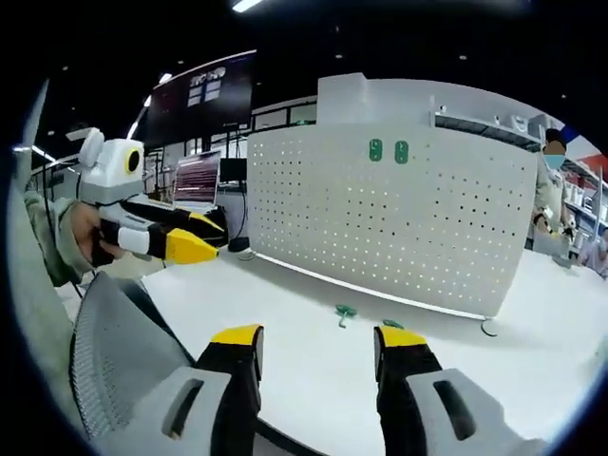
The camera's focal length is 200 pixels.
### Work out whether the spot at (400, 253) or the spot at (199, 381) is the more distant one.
spot at (400, 253)

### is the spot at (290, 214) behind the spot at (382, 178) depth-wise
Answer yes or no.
Yes.

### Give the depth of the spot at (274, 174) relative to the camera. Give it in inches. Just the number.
19.6

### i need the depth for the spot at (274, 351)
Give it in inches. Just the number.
10.7

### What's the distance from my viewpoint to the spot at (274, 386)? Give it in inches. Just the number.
8.3

